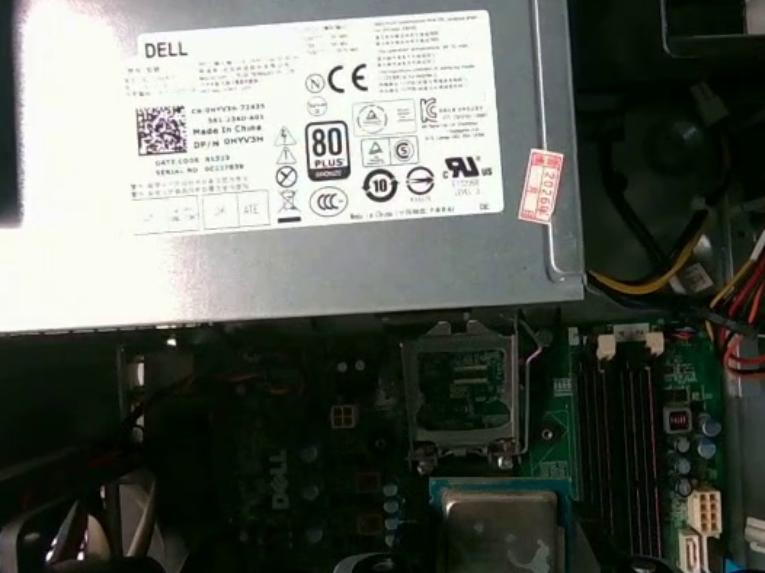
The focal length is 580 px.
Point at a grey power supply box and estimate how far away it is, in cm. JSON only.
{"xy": [265, 133], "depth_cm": 11.8}
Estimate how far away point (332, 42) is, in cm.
11.8
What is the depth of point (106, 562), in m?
0.159
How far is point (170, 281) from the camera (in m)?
0.117
